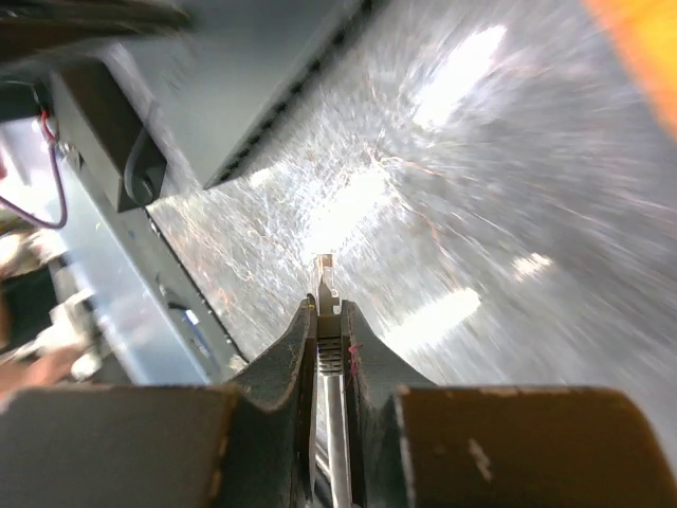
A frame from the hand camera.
<question>Give the depth of the spot at pixel (160, 267) relative to the camera.</question>
<answer>42.2 centimeters</answer>
<question>Estimate, in the real 3D scene, the distance from the spot at pixel (383, 340) to the spot at pixel (136, 361).</question>
<answer>64.6 centimeters</answer>
<question>The spot at pixel (346, 57) — depth?</question>
<answer>16.1 centimeters</answer>
<question>Quick one: depth of the spot at pixel (442, 298)?</question>
<answer>17.7 centimeters</answer>
<question>The spot at pixel (160, 267) is how far from the spot at pixel (25, 113)?</question>
<answer>22.5 centimeters</answer>
<question>Distance between the spot at pixel (346, 57) and the spot at pixel (312, 157) please</question>
<answer>5.0 centimeters</answer>
<question>How far away from the viewer does the spot at pixel (383, 340) sit?</question>
<answer>21.7 centimeters</answer>
<question>Is the spot at pixel (25, 113) set back farther from the camera than the spot at pixel (136, 361)?</question>
<answer>Nope</answer>
